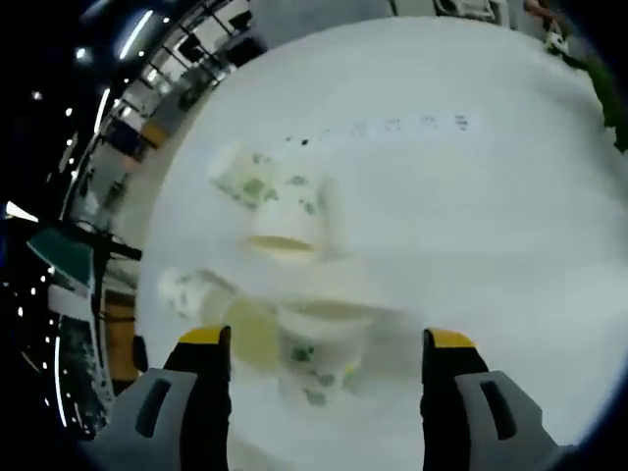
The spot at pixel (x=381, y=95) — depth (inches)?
I'd say 9.3 inches.
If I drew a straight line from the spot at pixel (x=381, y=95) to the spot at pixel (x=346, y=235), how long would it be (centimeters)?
About 21.1 centimeters apart.
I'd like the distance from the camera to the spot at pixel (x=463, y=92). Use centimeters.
Around 18.5 centimeters.
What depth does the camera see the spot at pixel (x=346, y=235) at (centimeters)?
Roughly 19.6 centimeters.
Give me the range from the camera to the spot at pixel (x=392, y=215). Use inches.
7.2 inches or so.
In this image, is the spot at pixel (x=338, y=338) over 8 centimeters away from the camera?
yes
